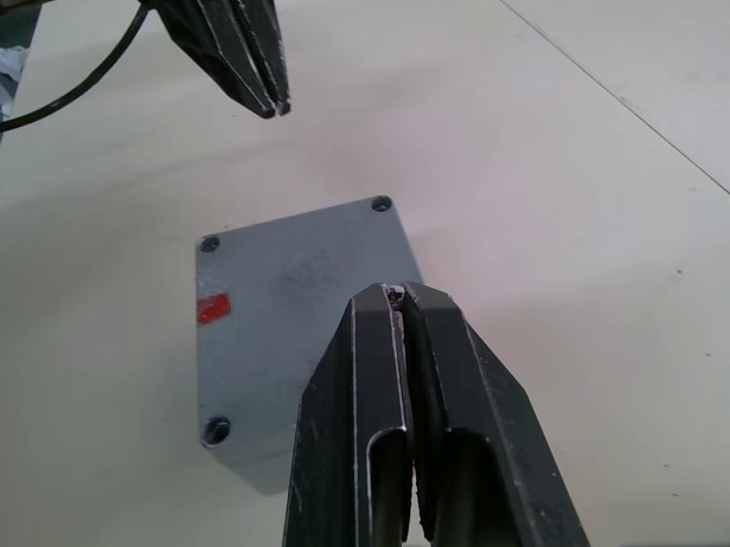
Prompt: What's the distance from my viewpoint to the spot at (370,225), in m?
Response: ~0.16 m

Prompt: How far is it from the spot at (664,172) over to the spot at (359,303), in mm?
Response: ~227 mm

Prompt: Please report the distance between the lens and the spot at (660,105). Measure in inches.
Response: ~11 in

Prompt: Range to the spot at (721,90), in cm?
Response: ~28 cm

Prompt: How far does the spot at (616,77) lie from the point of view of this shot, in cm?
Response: ~29 cm

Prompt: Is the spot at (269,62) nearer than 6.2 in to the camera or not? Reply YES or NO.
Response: YES

